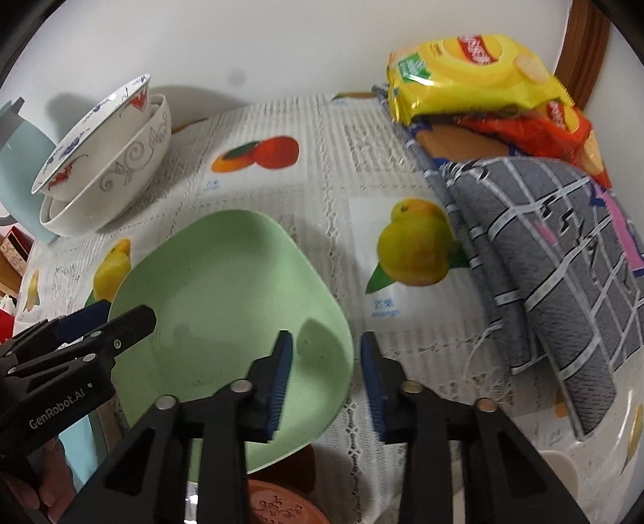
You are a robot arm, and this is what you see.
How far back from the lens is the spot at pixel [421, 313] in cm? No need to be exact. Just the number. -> 14
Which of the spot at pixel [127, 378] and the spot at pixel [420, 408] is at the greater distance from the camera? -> spot at pixel [127, 378]
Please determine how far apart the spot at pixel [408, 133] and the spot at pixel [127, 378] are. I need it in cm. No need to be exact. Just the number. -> 30
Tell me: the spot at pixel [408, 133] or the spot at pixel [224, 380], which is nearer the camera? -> spot at pixel [224, 380]
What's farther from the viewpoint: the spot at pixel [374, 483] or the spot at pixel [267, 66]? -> spot at pixel [267, 66]
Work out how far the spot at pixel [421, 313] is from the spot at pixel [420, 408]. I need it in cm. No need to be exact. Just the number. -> 8
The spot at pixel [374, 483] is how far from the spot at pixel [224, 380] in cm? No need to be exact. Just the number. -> 11
